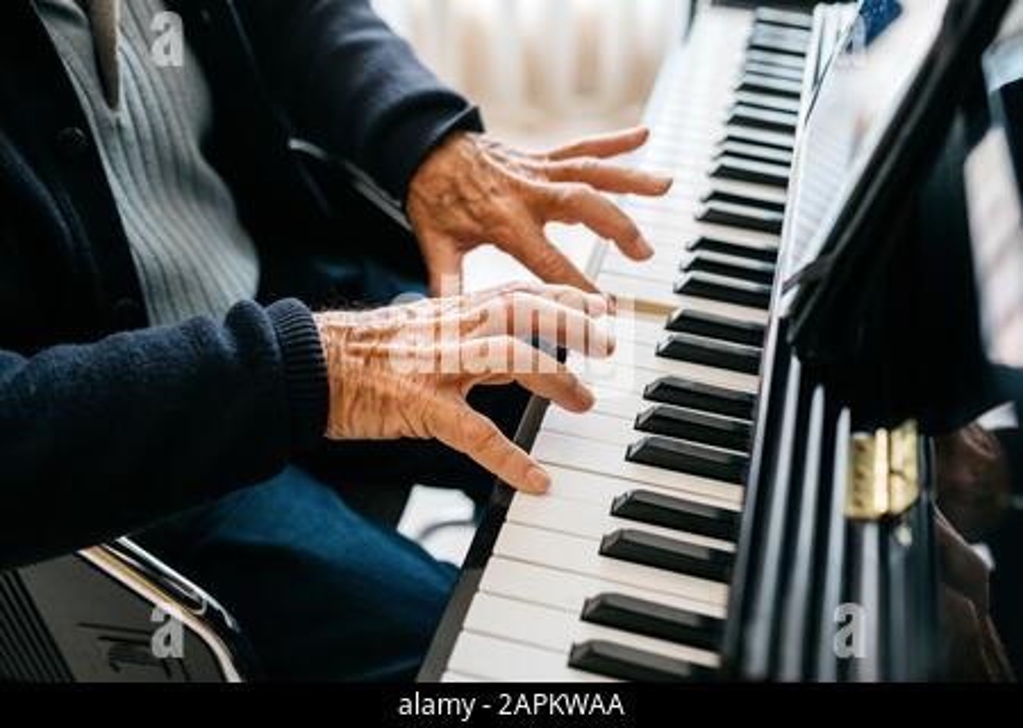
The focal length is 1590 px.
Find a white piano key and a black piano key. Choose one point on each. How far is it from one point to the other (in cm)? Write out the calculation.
White piano key: at (562, 631), depth ≈ 90.5 cm
Black piano key: at (653, 619), depth ≈ 90.2 cm
Offset in the image plane ≈ 5.2 cm
Depth offset = 90.5 − 90.2 = 0.3 cm
Distance = √(offset in the image plane² + depth offset²) = √(5.2² + 0.3²) = 5.2 cm
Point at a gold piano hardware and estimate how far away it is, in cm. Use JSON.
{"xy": [883, 474], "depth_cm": 90.0}
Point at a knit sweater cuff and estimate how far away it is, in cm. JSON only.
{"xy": [303, 371], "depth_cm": 93.4}
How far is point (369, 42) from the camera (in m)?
1.267
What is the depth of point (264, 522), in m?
1.132
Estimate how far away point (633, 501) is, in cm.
96.2
